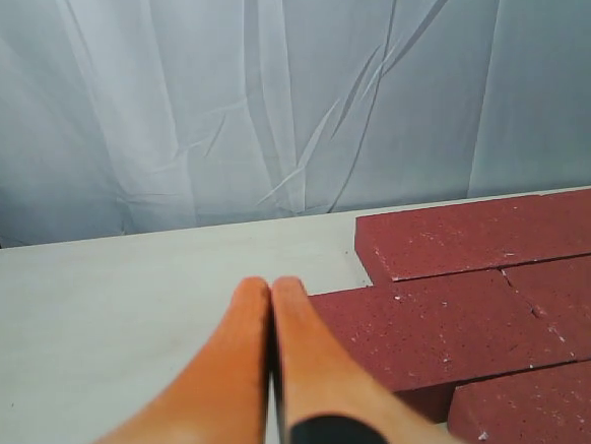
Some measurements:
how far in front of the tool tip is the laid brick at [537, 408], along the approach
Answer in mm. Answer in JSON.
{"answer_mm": 191}

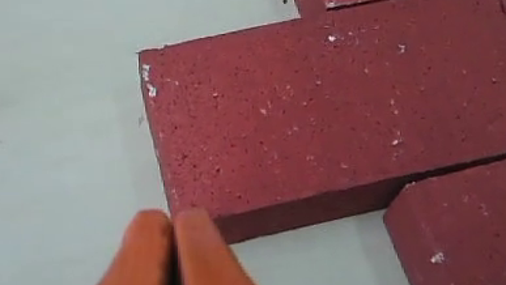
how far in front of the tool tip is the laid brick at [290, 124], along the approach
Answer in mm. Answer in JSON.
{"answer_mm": 247}

